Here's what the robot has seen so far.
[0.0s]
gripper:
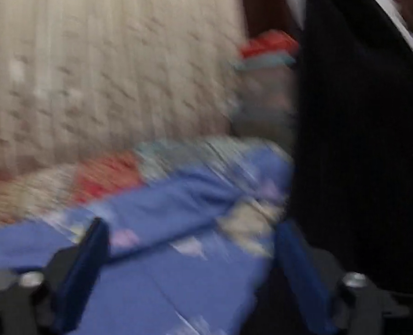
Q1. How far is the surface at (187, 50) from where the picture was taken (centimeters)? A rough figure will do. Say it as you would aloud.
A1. one hundred sixty-three centimetres

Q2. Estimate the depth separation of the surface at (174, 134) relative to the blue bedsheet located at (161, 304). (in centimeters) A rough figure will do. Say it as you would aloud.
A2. one hundred nine centimetres

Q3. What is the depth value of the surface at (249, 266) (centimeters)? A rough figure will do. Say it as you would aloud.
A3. seventy-one centimetres

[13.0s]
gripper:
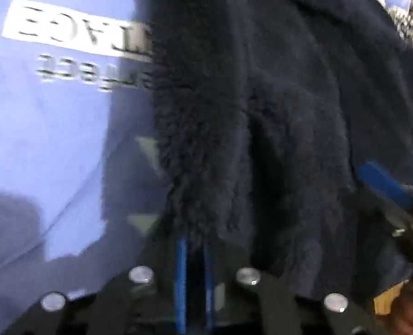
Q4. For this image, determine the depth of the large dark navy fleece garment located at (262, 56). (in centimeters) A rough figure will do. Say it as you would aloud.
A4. twenty-two centimetres

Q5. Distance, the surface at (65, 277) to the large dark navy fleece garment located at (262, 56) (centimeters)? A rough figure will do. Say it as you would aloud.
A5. twenty-one centimetres

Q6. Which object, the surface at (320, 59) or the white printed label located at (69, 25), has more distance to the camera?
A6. the surface at (320, 59)

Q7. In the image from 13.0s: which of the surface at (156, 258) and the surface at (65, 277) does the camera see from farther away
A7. the surface at (65, 277)

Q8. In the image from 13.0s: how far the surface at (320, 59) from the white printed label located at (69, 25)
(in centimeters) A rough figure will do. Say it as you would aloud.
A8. twenty-four centimetres

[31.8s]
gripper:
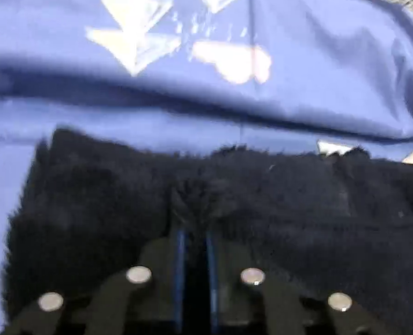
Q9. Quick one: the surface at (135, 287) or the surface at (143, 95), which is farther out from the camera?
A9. the surface at (143, 95)

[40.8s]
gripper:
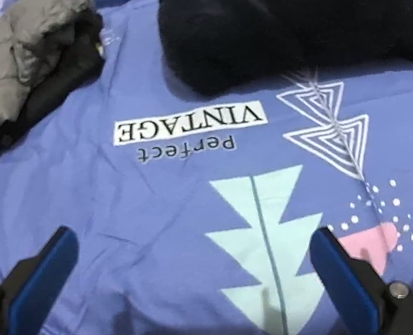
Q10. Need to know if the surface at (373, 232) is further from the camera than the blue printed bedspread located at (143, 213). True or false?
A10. false

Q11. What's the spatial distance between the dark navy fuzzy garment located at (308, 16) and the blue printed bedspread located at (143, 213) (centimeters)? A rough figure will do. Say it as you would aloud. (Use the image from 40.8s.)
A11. twenty-six centimetres

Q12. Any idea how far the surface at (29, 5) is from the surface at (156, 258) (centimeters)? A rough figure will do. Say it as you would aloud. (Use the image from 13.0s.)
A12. eighteen centimetres

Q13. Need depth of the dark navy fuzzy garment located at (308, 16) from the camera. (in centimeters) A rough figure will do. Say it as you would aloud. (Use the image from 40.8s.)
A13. twenty-six centimetres

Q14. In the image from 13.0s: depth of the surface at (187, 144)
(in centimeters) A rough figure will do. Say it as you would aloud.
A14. fifteen centimetres

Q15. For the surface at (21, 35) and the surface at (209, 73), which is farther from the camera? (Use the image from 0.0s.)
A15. the surface at (209, 73)

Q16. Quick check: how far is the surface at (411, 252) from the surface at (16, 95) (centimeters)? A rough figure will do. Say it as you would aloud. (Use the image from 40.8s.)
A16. forty-eight centimetres

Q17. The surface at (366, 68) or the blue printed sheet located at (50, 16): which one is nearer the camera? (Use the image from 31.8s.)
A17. the blue printed sheet located at (50, 16)

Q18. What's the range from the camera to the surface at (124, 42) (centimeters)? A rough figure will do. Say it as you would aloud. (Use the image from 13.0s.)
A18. nineteen centimetres

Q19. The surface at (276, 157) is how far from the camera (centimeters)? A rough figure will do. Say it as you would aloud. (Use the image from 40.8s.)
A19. twenty-seven centimetres

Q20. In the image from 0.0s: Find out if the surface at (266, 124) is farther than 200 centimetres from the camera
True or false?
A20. false

